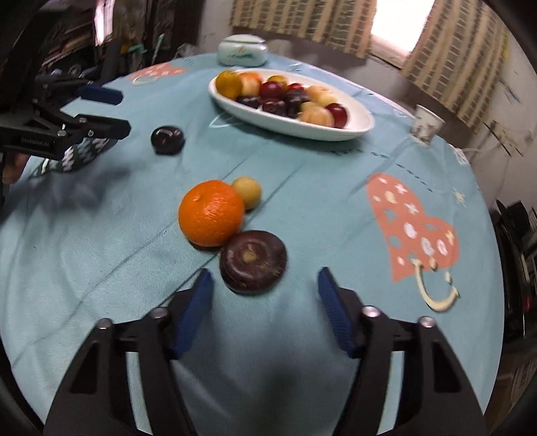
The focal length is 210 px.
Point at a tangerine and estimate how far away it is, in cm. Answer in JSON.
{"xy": [211, 209], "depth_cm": 12.0}
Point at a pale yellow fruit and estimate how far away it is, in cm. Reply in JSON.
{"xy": [247, 186], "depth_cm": 14.9}
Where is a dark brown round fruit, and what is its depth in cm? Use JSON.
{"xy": [254, 256], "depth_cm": 12.0}
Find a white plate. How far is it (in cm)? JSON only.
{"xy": [360, 121], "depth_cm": 26.5}
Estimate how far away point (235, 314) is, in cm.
11.5
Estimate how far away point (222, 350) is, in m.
0.100
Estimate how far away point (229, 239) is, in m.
0.126
